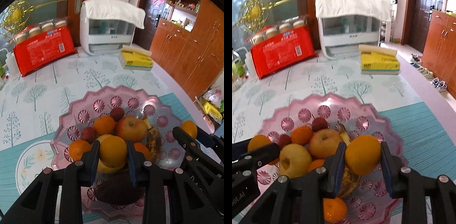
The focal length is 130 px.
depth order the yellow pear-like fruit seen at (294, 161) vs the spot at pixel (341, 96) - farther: spot at pixel (341, 96)
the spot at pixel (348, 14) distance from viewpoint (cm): 35.9
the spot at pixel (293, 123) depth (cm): 26.1
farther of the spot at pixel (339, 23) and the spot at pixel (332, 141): spot at pixel (339, 23)
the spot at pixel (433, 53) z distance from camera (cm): 147.5
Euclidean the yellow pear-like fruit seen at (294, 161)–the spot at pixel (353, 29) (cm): 49.1
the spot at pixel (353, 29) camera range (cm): 43.8
